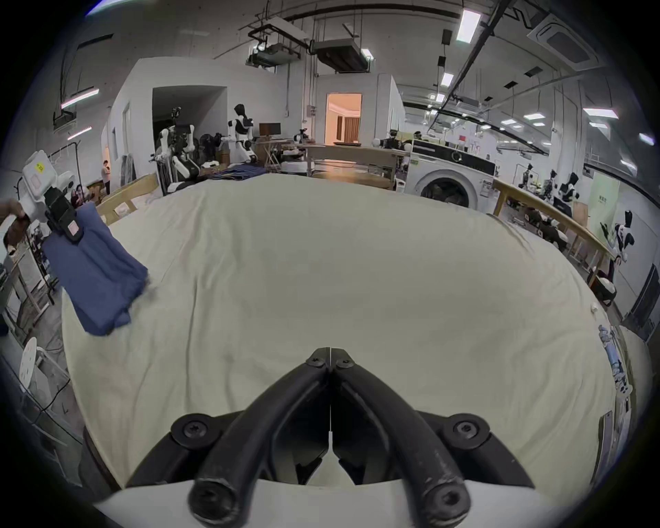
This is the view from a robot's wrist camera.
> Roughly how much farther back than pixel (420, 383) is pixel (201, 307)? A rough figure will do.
62 millimetres
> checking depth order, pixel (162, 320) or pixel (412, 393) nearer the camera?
pixel (412, 393)
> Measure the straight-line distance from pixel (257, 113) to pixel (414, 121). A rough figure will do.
5391 millimetres
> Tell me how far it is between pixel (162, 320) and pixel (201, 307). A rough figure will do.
64 millimetres
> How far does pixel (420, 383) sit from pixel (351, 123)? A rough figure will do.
7095 millimetres
